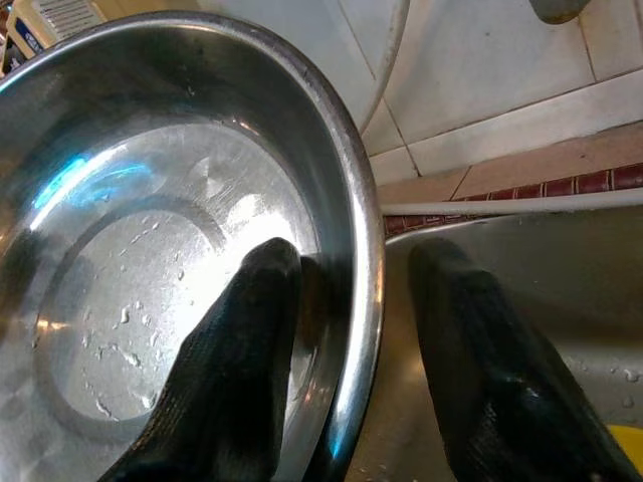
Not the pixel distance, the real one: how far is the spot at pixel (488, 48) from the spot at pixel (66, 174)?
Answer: Roughly 0.294 m
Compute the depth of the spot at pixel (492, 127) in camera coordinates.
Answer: Roughly 0.333 m
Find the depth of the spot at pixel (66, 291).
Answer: Roughly 0.154 m
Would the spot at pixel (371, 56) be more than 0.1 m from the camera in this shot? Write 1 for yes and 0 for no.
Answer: 1
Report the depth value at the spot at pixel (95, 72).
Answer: Roughly 0.142 m
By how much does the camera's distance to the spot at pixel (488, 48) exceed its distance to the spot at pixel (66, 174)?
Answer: Roughly 0.139 m
